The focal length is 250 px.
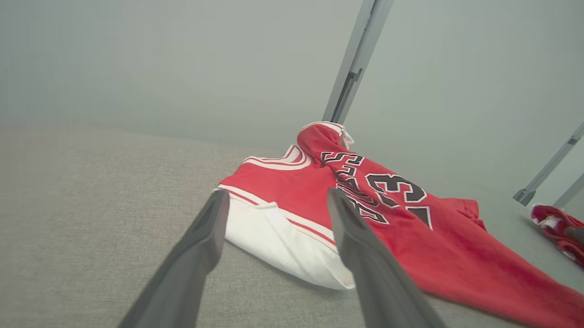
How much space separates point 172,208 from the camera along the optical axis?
0.761ft

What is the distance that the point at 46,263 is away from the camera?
0.156m

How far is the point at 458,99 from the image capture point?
0.766 meters

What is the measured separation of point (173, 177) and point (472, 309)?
1.087ft

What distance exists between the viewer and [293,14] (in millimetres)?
561

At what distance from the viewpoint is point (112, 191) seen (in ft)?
0.761

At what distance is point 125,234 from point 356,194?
256 mm

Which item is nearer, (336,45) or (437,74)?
(336,45)

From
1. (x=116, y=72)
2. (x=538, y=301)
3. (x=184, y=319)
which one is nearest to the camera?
(x=184, y=319)

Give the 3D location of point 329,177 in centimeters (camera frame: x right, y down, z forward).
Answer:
(5.1, 1.9, 33.9)

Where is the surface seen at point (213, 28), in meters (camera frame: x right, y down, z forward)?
(-0.168, -0.293, 0.537)

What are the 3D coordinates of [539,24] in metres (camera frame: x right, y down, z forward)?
(0.685, -0.388, 0.687)

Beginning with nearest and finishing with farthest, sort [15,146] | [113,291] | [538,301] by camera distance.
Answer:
1. [113,291]
2. [538,301]
3. [15,146]

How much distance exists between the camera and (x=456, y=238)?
0.283m

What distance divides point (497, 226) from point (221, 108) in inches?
23.89

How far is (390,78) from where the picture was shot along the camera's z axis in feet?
2.278

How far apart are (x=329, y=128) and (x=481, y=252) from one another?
0.249 m

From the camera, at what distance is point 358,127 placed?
75.8cm

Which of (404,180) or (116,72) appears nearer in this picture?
(404,180)

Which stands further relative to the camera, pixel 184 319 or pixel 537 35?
pixel 537 35

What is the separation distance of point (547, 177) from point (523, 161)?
0.180 m

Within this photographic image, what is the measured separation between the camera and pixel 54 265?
157 millimetres

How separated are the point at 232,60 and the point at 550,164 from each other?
4.192 ft
